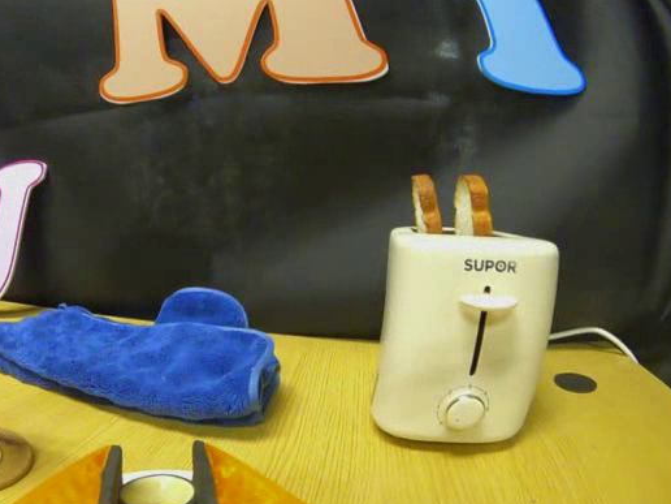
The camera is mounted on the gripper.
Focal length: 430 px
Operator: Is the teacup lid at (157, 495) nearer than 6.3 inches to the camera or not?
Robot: Yes
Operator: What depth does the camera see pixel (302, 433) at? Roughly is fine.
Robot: 12 inches
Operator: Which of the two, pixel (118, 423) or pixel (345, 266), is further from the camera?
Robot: Pixel (345, 266)
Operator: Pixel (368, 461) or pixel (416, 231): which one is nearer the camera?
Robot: Pixel (368, 461)
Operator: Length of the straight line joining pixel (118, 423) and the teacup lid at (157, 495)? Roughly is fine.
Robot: 9 inches
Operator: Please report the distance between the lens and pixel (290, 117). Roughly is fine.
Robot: 19 inches
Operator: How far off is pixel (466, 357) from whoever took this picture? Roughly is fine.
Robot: 11 inches
